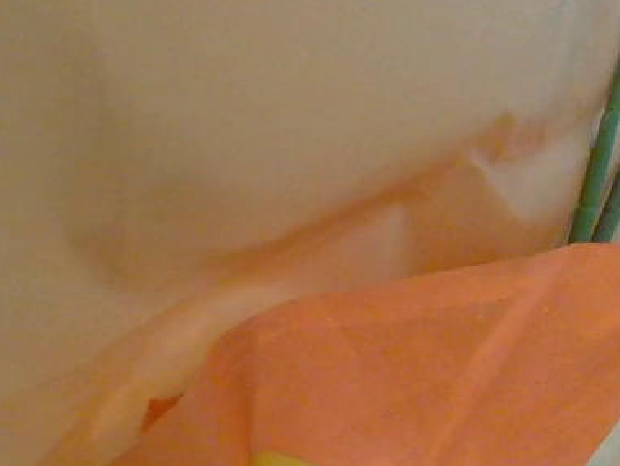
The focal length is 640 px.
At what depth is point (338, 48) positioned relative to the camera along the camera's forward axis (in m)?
0.111

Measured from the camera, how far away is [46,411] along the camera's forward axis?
8.2 cm

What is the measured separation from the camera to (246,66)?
9.5cm

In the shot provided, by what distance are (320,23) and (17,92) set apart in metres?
0.054

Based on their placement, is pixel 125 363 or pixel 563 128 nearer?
pixel 125 363

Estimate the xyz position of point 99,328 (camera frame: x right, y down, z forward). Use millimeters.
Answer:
(-29, 13, 86)

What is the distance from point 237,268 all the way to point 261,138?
0.069ft

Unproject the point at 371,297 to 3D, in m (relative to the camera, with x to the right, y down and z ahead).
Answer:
(0.013, 0.014, 0.137)

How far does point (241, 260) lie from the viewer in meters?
0.105

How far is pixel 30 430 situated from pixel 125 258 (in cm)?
2.6

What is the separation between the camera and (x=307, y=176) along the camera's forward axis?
111 millimetres

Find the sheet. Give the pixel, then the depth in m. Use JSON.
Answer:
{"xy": [132, 112], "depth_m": 0.080}

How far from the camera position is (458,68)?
5.76 inches

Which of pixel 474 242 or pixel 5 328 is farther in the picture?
pixel 474 242

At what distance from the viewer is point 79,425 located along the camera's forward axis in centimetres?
8.7

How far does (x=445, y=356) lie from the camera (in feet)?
0.511

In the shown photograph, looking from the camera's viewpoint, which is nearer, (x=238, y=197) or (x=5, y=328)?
(x=5, y=328)

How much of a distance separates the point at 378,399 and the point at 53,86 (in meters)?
0.098
